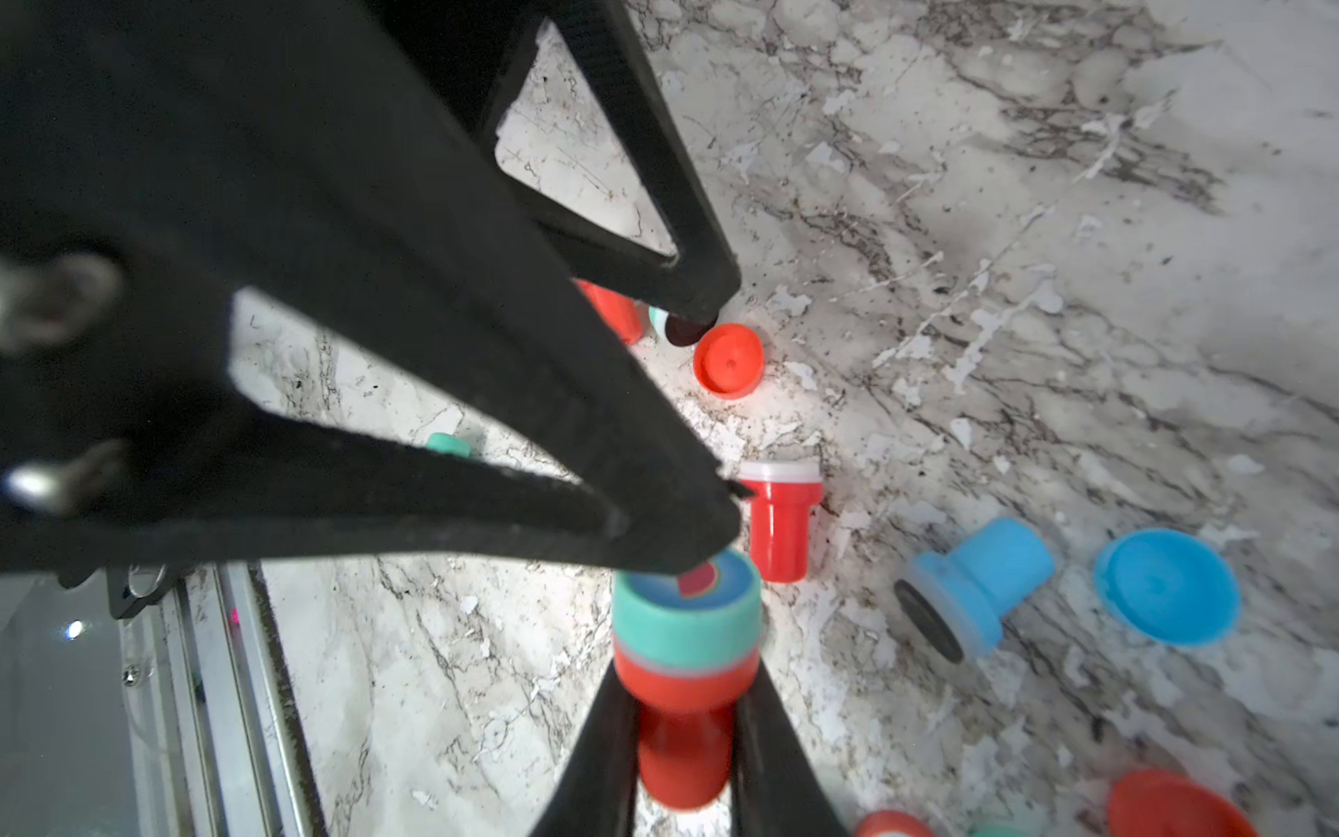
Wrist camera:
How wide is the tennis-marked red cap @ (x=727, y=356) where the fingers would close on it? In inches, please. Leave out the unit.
1.1
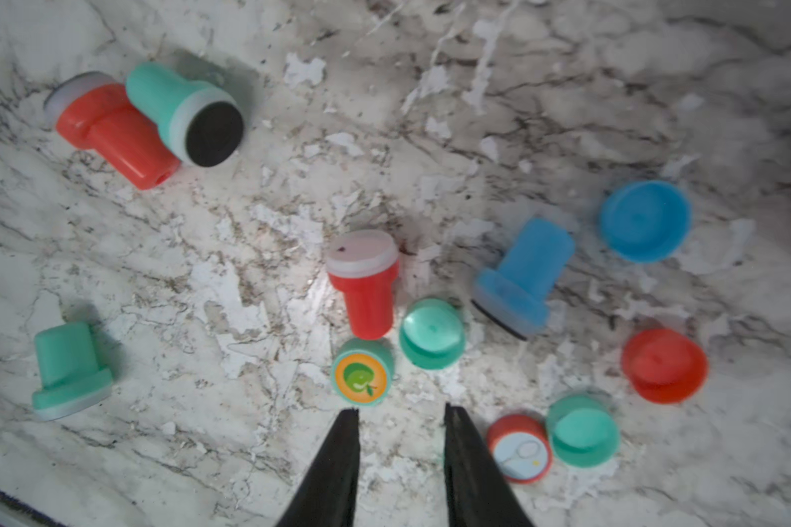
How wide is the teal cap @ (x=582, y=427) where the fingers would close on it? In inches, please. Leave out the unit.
1.0
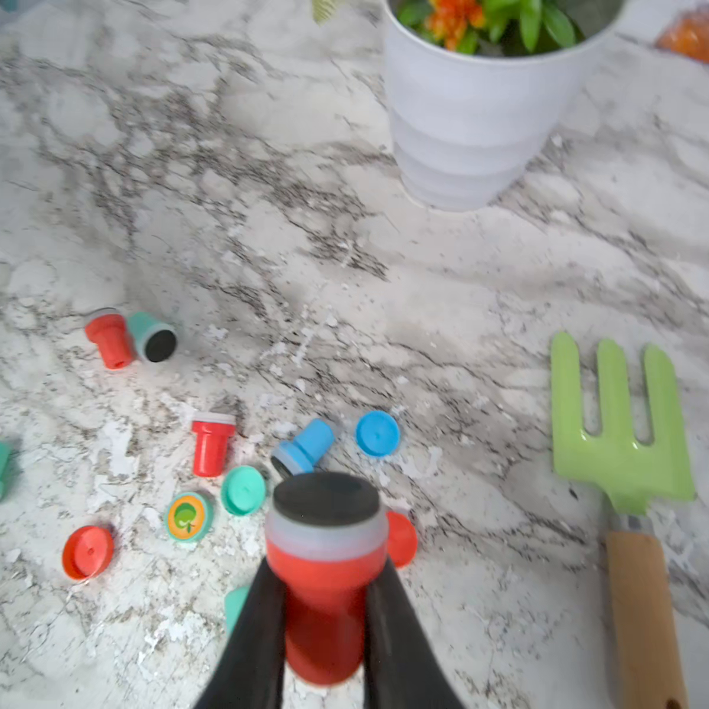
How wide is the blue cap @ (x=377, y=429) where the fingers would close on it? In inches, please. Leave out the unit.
1.0
